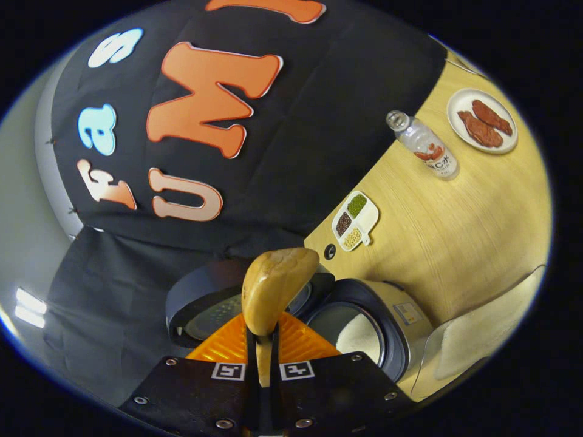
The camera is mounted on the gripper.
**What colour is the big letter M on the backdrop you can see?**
The big letter M is orange.

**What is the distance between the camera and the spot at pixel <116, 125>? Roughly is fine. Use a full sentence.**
The spot at pixel <116, 125> sits 36 centimeters from the camera.

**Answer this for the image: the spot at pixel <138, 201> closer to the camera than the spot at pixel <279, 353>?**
No.

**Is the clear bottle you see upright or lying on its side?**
Upright

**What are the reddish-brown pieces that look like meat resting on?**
A white plate

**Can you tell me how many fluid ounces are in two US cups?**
There are 16 US fluid ounces in two US cups.

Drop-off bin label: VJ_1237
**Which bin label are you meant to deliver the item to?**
You are meant to deliver it to the bin labelled VJ_1237.

